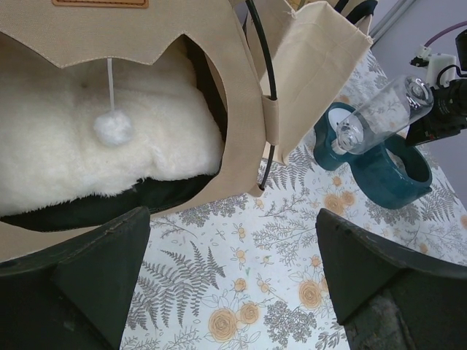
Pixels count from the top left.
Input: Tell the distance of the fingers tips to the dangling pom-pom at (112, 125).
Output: The dangling pom-pom at (112, 125) is 206 millimeters away.
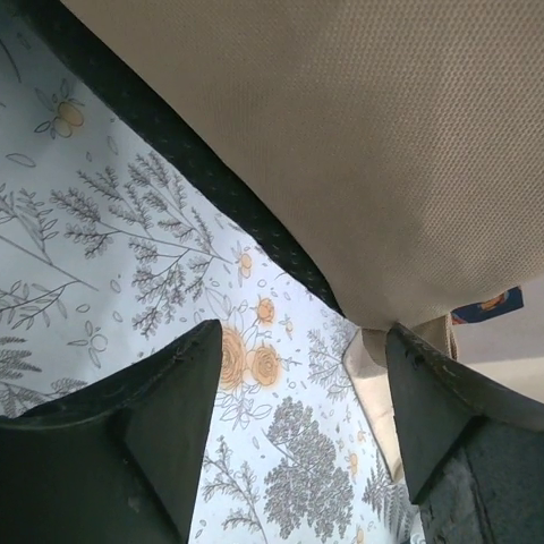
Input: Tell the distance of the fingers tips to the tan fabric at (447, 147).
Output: The tan fabric at (447, 147) is 78 millimeters away.
